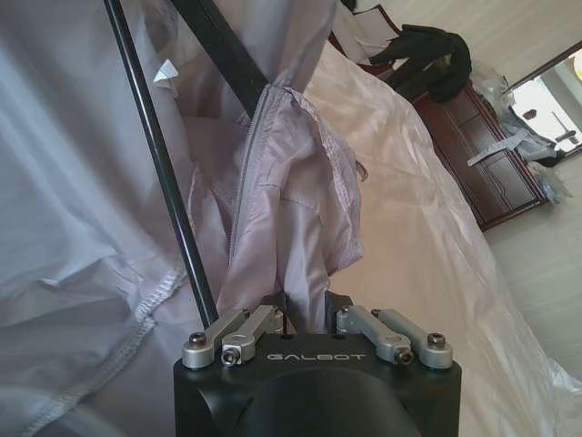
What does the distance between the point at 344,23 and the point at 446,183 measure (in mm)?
2284

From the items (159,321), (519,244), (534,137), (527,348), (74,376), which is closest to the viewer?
(74,376)

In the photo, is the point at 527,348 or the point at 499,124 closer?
the point at 527,348

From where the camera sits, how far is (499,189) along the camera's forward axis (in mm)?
2505

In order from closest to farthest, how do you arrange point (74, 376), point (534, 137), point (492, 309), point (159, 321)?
point (74, 376), point (159, 321), point (492, 309), point (534, 137)

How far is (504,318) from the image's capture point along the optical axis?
90.6cm

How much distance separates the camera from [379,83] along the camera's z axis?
118.7 centimetres

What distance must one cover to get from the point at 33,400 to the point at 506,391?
2.276ft

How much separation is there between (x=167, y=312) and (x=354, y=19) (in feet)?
12.097

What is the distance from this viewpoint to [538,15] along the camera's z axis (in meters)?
2.749

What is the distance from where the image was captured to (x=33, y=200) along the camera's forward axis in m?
0.181

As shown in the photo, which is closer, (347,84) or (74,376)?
(74,376)

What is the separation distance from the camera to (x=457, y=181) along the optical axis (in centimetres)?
267.0

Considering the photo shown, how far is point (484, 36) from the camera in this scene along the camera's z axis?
2.965 metres

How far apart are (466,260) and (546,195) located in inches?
76.71

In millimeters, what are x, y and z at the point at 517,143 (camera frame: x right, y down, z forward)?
(1585, -528, 2423)

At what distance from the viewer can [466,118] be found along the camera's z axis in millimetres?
2628

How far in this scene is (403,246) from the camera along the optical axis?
57.2 centimetres

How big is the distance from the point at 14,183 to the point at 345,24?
3257 mm

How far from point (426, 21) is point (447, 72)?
3.249 ft

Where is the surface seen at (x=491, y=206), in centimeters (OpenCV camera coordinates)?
(146.7, -10.1, 253.7)

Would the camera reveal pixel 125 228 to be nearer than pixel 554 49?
Yes

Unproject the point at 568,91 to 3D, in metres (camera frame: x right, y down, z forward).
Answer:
(2.094, -0.957, 2.625)
